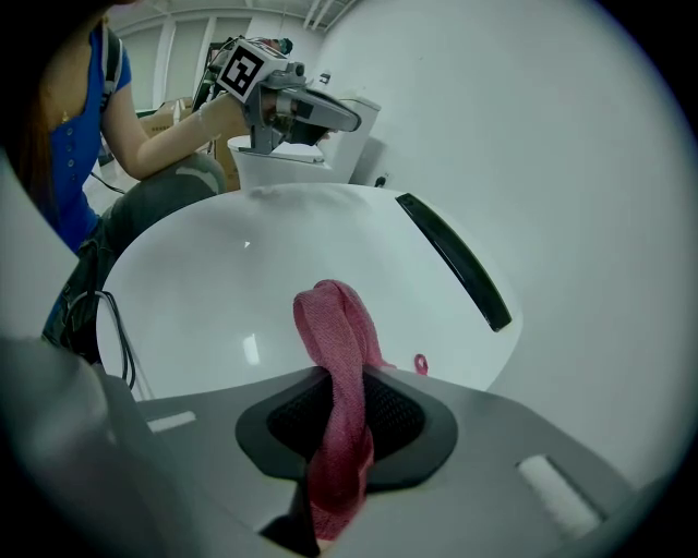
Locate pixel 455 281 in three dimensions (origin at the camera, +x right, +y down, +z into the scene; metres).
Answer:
(0.144, -0.004, 0.200)

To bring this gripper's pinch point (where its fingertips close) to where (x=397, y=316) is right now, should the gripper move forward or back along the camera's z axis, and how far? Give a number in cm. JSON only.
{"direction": "forward", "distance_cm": 4.5}

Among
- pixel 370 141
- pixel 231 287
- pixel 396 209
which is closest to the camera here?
pixel 231 287

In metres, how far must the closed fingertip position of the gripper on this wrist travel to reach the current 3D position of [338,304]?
0.040

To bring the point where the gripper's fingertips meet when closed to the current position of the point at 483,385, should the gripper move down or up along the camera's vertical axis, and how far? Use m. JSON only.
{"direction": "down", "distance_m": 0.055}

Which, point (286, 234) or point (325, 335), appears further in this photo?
point (286, 234)

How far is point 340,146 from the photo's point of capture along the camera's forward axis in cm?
56.4

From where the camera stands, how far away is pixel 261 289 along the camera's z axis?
133 mm

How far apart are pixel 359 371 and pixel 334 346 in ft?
0.075

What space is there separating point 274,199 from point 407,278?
0.691 feet

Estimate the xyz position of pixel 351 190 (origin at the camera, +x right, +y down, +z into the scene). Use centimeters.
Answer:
(0.5, -17.7, 28.3)

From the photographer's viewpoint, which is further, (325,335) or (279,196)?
(279,196)

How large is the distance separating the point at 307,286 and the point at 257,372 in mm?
81

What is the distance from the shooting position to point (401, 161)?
0.544m

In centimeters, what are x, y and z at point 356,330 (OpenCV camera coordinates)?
(0.5, 3.2, 11.1)

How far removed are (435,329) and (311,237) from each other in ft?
0.554

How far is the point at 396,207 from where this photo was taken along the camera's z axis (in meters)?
0.280

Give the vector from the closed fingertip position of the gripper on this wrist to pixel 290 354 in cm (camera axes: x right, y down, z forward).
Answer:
(-3.6, -0.2, 0.5)

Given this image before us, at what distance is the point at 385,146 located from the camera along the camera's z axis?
1.965 feet

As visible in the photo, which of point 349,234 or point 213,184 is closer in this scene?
point 349,234

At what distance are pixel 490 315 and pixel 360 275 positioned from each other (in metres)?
0.184

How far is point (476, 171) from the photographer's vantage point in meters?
0.320

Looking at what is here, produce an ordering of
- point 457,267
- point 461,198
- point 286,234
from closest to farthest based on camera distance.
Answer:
point 286,234
point 457,267
point 461,198

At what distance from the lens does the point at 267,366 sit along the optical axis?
10.3 centimetres

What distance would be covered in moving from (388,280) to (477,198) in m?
0.397

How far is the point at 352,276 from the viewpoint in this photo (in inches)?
6.49

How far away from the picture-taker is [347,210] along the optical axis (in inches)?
9.19
